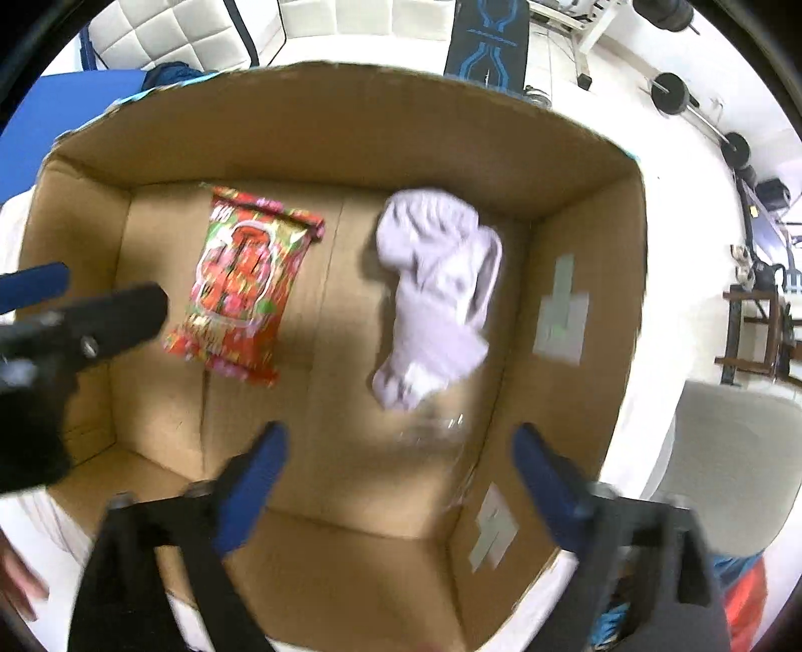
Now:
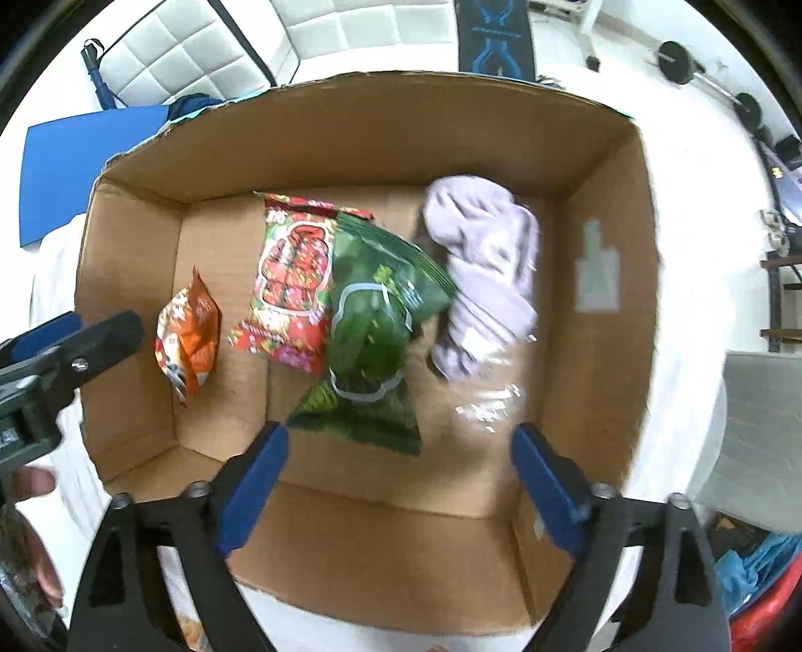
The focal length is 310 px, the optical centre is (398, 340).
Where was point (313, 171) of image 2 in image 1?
[266, 166]
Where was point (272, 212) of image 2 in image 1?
[217, 208]
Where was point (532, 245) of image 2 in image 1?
[494, 274]
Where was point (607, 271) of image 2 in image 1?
[574, 318]
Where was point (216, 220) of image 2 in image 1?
[164, 208]
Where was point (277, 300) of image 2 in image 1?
[215, 307]
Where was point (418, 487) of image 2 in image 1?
[354, 507]
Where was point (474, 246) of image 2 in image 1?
[427, 272]
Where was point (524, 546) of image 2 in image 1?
[460, 575]
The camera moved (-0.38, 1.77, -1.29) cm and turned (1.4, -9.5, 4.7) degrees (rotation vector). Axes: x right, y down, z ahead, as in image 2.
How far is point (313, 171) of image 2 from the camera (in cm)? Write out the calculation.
Same point in image 1: (266, 166)
Lens distortion: too large to triangulate
Estimated depth ≈ 17.4 cm
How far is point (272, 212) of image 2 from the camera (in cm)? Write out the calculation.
Same point in image 1: (217, 208)
Lens distortion: too large to triangulate
Estimated depth ≈ 18.1 cm
